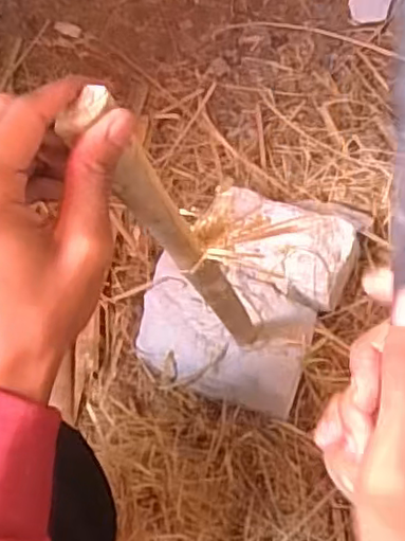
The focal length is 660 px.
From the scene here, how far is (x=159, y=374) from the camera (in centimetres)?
80.4

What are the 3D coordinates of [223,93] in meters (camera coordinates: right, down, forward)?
(0.033, -0.281, 1.051)

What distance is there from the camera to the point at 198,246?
0.425 meters

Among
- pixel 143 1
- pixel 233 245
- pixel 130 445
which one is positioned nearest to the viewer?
pixel 130 445

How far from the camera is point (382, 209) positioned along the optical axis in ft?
2.858

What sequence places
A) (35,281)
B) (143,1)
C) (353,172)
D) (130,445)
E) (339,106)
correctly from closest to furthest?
(35,281), (130,445), (353,172), (339,106), (143,1)

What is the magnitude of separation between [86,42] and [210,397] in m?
0.653

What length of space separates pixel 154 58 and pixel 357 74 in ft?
1.083

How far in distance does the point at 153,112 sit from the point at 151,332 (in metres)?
0.410

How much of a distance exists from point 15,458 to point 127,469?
18.34 inches

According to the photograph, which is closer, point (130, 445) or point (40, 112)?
point (40, 112)

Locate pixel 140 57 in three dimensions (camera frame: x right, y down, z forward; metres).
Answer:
(-0.104, -0.355, 1.091)

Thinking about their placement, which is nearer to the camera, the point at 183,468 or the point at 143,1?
the point at 183,468

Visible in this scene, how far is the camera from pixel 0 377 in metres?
0.264

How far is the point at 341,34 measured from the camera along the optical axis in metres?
1.109

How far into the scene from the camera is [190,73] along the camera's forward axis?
107.4cm

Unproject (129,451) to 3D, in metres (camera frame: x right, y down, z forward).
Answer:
(-0.079, 0.195, 0.720)

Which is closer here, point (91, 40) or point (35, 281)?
point (35, 281)

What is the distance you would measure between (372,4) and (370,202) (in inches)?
17.23

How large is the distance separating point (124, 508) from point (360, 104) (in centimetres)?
67.9

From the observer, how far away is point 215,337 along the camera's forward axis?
755 mm

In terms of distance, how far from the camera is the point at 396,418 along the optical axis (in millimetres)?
212

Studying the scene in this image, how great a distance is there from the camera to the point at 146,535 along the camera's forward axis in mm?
695
